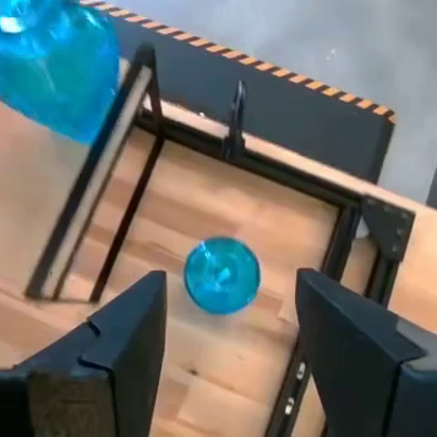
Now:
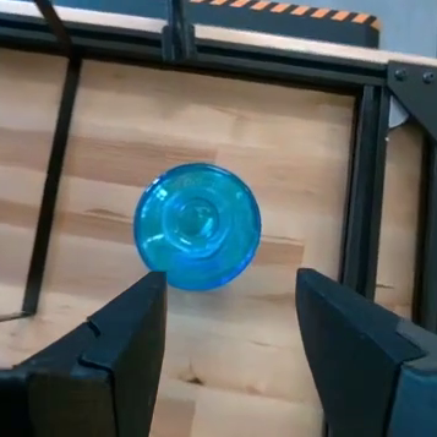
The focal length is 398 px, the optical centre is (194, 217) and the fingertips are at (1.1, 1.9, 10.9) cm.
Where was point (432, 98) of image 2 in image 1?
[387, 225]
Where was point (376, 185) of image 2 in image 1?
[338, 272]
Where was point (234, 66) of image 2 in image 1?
[266, 172]
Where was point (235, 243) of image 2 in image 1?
[243, 290]
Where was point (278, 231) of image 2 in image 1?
[269, 286]
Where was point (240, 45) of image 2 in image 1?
[273, 160]
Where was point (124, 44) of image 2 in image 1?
[196, 139]
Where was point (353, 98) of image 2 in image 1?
[338, 209]
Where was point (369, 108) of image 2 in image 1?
[345, 220]
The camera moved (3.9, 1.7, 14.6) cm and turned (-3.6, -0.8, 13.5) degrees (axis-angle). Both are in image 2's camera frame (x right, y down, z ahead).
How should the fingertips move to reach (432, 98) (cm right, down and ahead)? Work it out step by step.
In image 1: (387, 225)
Lens distortion: small
Without the rotation = (387, 225) rotated by (3.6, 0.8, -13.5) degrees = (388, 154)
Shift in y = 154 - 98 = 56 px
Pixels from centre = 154 - 217 = -63 px
Depth = (focal length * move down - pixels from centre * move ahead) / shift = (398 * 1.7 - (-63) * 14.6) / 56 = (676.6 - (-919.8)) / 56 = 1596.4 / 56 = 28.5 cm
Right of the camera: about 17.2 cm
Down from the camera: about -8.6 cm
From the fingertips = (right, down, depth) - fingertips = (17.2, -8.6, 28.5) - (1.1, 1.9, 10.9) = (16.1, -10.5, 17.6) cm
Between the fingers? no
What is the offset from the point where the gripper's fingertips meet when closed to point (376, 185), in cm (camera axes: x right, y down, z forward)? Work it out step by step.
In image 1: (338, 272)
Lens distortion: small
Without the rotation = (338, 272) rotated by (3.6, 0.8, -13.5) degrees = (350, 211)
Shift in x = 350 - 376 = -26 px
Pixels from centre = 350 - 194 = 156 px
Depth = (focal length * move right - pixels from centre * move ahead) / shift = (398 * 3.9 - 156 * 14.6) / (-26) = (1552.2 - 2277.6) / (-26) = -725.4 / (-26) = 27.9 cm
Right of the camera = (x - centre x) * depth / focal length = (376 - 194) * 27.9 / 398 = 12.8 cm
Down from the camera = (y - centre y) * depth / focal length = (185 - 217) * 27.9 / 398 = -2.2 cm
From the fingertips = (right, down, depth) - fingertips = (12.8, -2.2, 27.9) - (1.1, 1.9, 10.9) = (11.7, -4.1, 17.0) cm
Between the fingers? no
